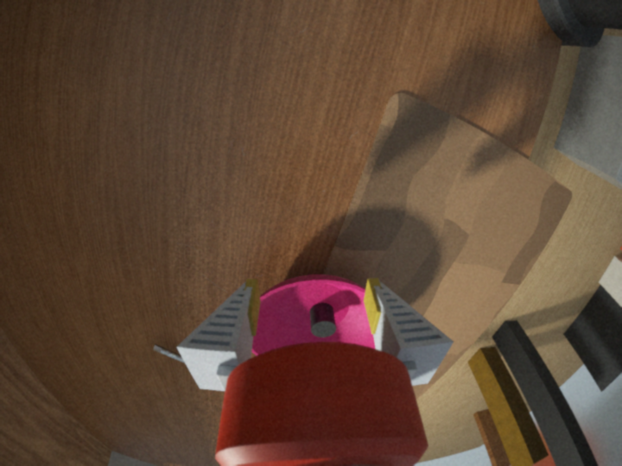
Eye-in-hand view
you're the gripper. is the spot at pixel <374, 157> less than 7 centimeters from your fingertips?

Nope

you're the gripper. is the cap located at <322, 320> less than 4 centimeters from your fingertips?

Nope

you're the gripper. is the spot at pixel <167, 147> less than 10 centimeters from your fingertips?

Nope

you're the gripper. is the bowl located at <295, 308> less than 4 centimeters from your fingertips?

Nope

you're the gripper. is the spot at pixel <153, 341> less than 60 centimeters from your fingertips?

Yep

